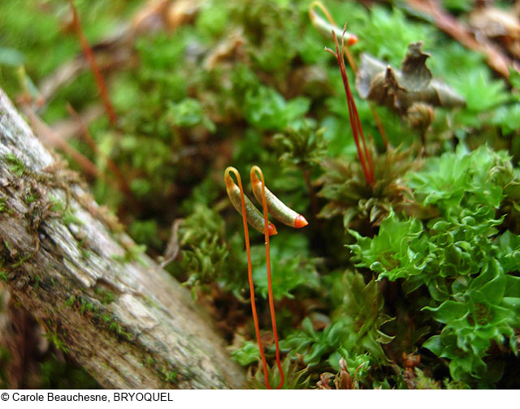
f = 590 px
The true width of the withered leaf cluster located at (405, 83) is 7 mm.
